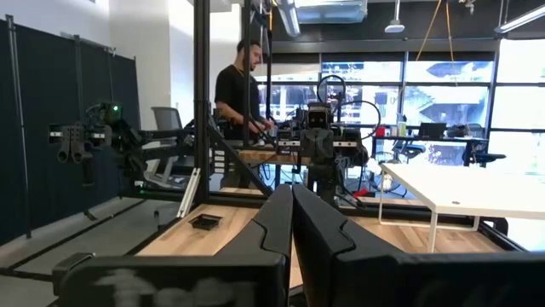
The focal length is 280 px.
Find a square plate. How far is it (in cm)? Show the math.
Pixel: (205, 222)
Opposite edges: (193, 220), (218, 224)
Size in the image = √((218 - 193)² + (224 - 220)²) = 25 px
Physical size ≈ 6.4 cm
Depth = focal length · physical size / size in the image = 280 · 6.4 / 25 = 71.7 cm
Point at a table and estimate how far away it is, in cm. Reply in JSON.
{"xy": [464, 185], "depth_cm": 48.3}
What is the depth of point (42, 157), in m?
2.268
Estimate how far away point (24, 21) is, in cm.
233.4
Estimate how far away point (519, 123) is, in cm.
404.0
